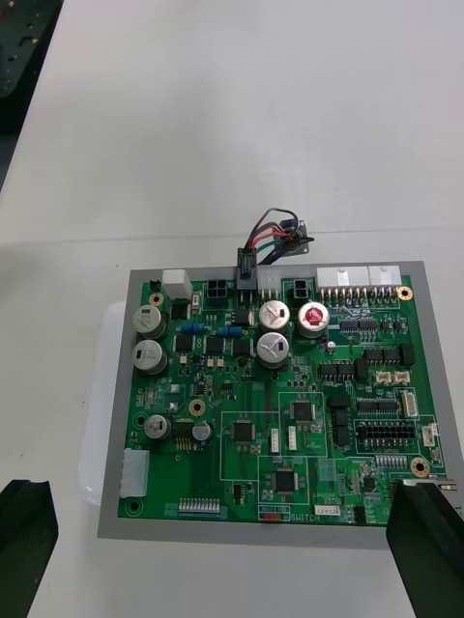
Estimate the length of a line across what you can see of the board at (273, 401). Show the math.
Physical size ≈ 16.9 cm
Edges: (130, 401), (432, 401)
Apparent size = 432 − 130 = 302 px
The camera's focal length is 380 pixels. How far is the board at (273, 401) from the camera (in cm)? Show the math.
Distance from the camera = focal length × physical size / apparent size = 380 × 16.9 / 302 = 21.3 cm
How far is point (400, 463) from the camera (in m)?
0.195
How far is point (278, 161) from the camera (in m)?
0.471
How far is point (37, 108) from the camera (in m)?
0.565
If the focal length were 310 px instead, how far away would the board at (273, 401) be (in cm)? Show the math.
Distance from the camera = focal length × physical size / apparent size = 310 × 16.9 / 302 = 17.3 cm
